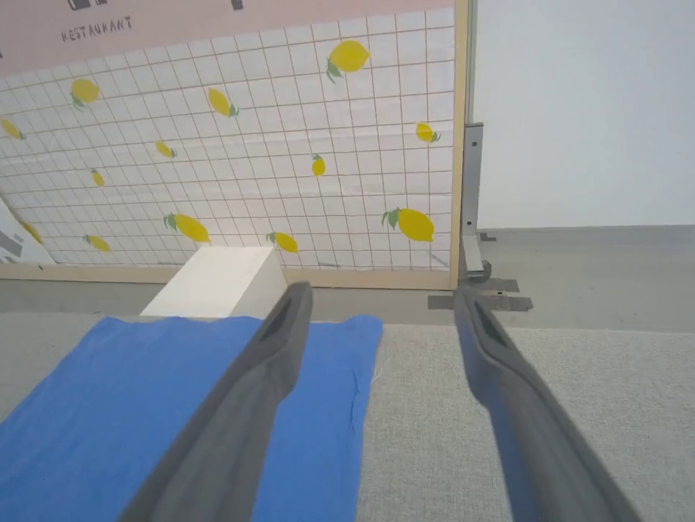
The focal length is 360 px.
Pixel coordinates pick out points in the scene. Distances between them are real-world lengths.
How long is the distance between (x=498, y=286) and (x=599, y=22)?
1.999 ft

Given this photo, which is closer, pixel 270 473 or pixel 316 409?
pixel 270 473

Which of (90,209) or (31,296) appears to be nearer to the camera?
(90,209)

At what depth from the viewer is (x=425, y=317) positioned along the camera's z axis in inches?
33.63

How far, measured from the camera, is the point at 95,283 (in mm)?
1202

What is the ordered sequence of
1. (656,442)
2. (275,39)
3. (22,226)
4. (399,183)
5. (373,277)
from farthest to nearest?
1. (22,226)
2. (373,277)
3. (399,183)
4. (275,39)
5. (656,442)

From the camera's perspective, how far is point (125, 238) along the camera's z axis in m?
1.050

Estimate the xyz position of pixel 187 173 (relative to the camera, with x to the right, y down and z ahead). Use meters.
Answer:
(-0.379, -0.208, 0.868)

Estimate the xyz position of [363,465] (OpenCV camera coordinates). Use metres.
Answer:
(0.012, 0.152, 0.264)

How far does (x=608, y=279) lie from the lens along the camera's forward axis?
0.860 metres

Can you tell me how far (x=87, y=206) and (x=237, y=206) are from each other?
0.454 meters

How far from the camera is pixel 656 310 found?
76.3 centimetres

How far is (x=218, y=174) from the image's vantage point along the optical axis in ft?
2.797

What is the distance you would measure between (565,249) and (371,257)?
1.832 feet

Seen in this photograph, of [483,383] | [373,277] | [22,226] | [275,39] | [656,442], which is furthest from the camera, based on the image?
[22,226]

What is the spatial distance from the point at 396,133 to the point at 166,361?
0.564 meters

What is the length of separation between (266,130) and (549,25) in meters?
0.622

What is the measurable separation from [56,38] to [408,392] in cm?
95.6

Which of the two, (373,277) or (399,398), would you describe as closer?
(399,398)

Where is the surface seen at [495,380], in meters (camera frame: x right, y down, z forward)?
(0.032, 0.026, 0.076)

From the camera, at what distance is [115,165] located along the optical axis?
35.32 inches

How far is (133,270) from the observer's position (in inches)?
44.62

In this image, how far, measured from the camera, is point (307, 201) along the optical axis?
2.779 feet
